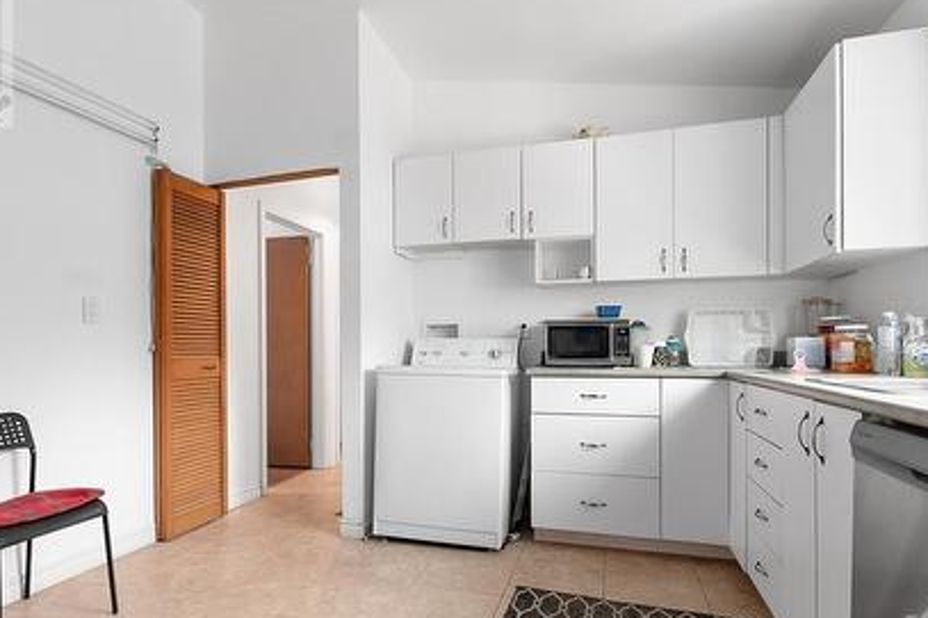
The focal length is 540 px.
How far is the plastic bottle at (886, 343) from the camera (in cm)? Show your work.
Endpoints: (888, 310), (887, 375)
Actual size ~ 24.8 cm
Size in the image = sqrt((888 - 887)**2 + (375 - 310)**2) = 65 px
Depth = focal length * actual size / size in the image = 540 * 24.8 / 65 = 206.0 cm
